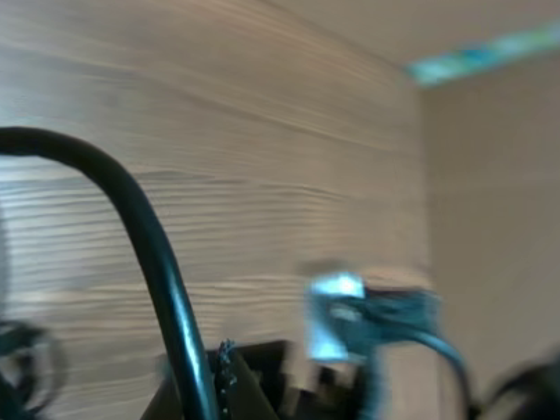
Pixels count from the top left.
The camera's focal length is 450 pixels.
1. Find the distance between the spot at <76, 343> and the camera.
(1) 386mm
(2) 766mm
(1)
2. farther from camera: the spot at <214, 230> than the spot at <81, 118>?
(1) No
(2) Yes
(2)
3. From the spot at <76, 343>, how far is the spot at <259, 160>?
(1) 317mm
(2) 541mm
(1)
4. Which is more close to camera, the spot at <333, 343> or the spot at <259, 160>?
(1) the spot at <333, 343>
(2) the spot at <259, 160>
(1)
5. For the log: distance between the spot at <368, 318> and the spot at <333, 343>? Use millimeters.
18mm.
